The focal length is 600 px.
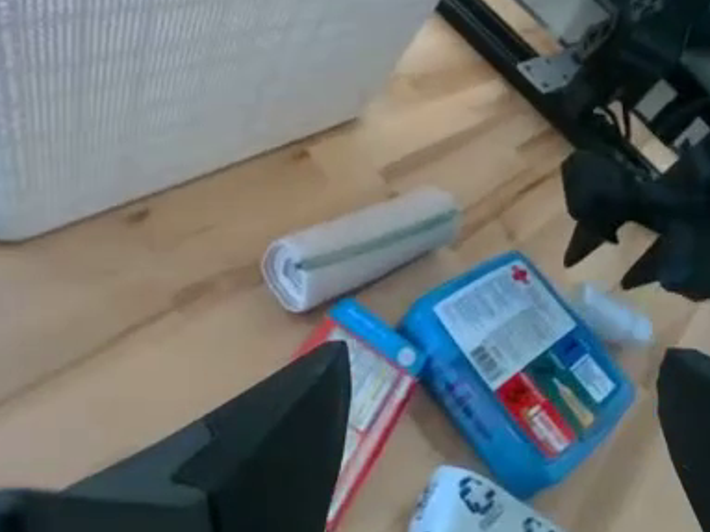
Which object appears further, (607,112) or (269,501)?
(607,112)

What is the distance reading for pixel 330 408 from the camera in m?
0.094

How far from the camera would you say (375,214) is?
1.481 feet

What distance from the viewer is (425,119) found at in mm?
618

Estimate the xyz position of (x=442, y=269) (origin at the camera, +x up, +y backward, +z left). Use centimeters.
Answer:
(-0.3, -50.9, -7.6)

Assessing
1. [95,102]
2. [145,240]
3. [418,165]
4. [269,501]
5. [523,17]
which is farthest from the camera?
[523,17]

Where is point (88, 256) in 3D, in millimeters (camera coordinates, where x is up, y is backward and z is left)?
(6, -407, 165)

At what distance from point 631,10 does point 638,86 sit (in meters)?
0.088

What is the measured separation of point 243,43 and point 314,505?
0.320 metres

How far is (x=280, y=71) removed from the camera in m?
0.411

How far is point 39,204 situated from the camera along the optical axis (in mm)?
372

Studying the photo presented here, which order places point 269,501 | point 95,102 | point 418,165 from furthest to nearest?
point 418,165 > point 95,102 > point 269,501

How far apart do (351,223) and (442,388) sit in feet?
0.437

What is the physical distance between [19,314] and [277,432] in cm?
34.9

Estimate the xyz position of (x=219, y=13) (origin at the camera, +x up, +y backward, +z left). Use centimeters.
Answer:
(13.1, -32.4, 6.8)

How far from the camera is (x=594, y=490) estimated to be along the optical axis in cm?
43.7

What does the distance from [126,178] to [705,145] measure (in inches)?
15.52

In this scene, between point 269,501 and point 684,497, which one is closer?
point 269,501

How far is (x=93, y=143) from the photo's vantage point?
1.157ft

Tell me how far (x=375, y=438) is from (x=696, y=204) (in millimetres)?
277

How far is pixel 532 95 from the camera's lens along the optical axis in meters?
0.718

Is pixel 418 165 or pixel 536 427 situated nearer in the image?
pixel 536 427

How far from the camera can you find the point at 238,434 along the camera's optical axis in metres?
0.073
